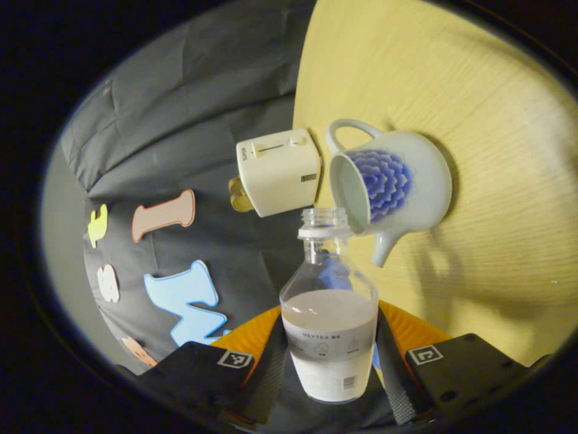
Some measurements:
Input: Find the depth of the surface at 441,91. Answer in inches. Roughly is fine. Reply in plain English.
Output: Along the camera's viewing axis, the surface at 441,91 is 3 in out.
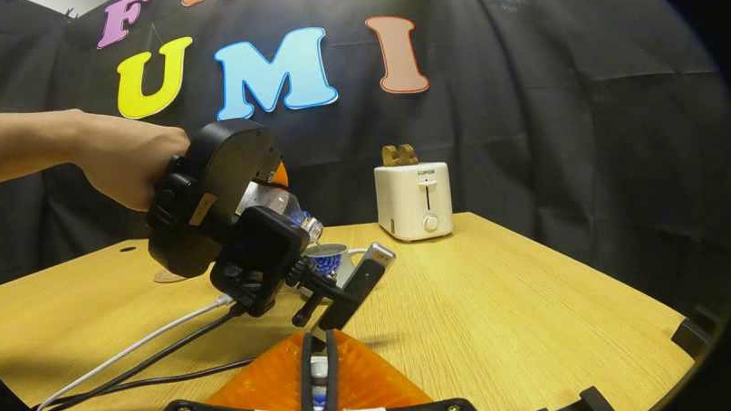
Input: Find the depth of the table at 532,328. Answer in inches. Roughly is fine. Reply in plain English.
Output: Along the camera's viewing axis, the table at 532,328 is 9 in out.
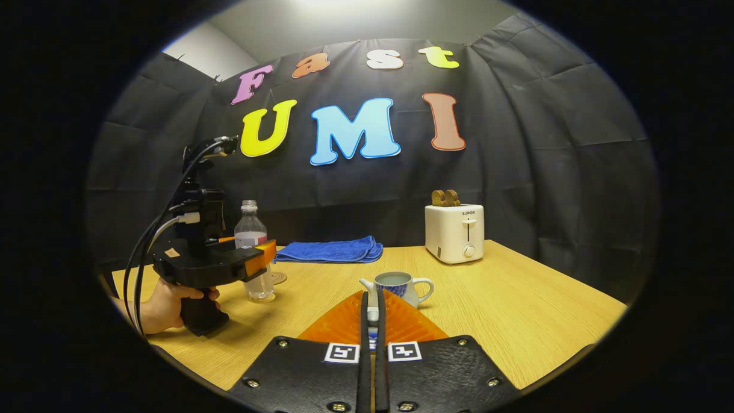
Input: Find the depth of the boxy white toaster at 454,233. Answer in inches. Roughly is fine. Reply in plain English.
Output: Along the camera's viewing axis, the boxy white toaster at 454,233 is 17 in out.
